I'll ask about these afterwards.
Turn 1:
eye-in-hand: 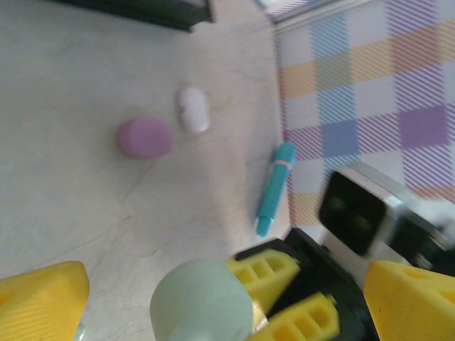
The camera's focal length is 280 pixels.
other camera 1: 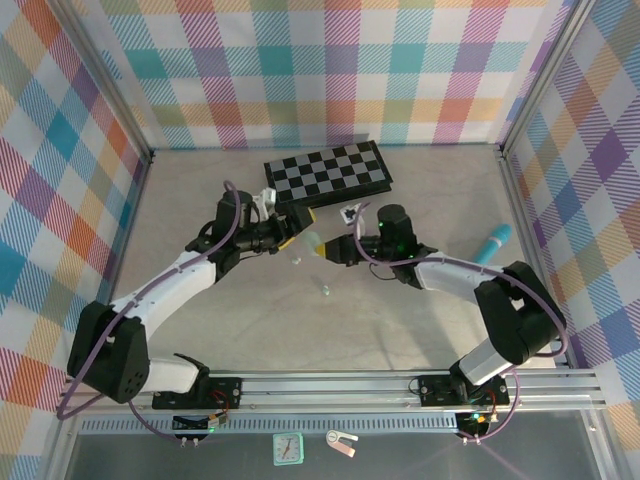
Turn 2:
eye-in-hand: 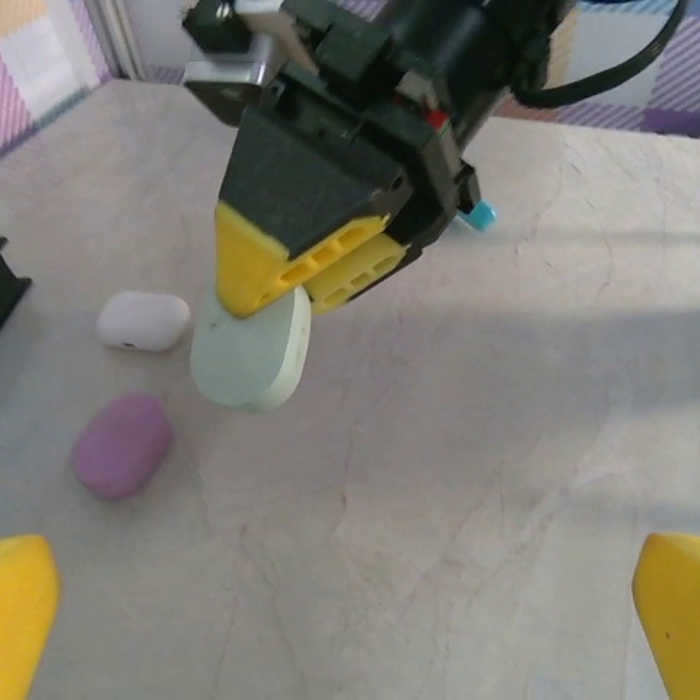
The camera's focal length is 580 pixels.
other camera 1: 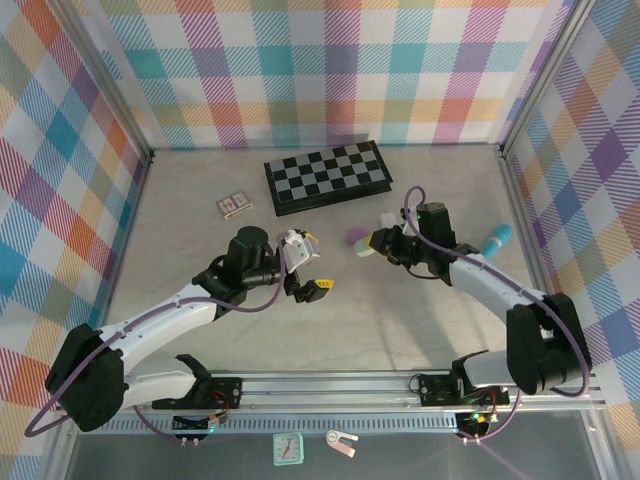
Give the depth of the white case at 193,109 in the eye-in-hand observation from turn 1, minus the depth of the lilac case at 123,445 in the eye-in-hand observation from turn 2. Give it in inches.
2.5
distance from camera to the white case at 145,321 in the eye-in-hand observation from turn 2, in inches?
15.0
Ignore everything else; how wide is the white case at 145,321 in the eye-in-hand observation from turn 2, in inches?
2.4
